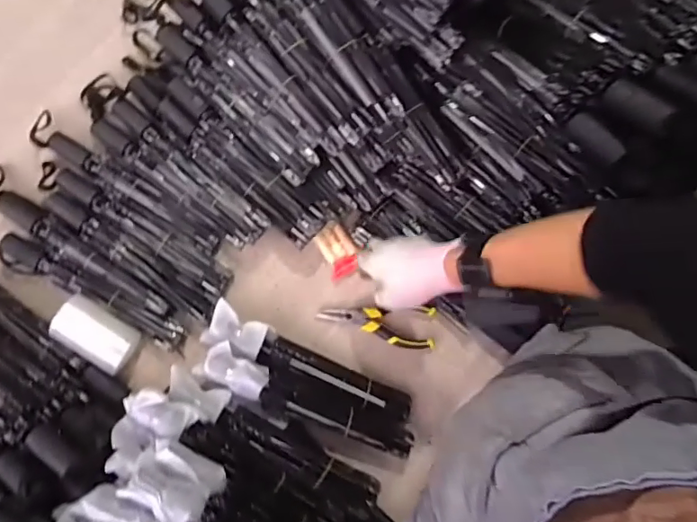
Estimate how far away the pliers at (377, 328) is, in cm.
69.1
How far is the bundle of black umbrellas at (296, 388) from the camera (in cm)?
65.2
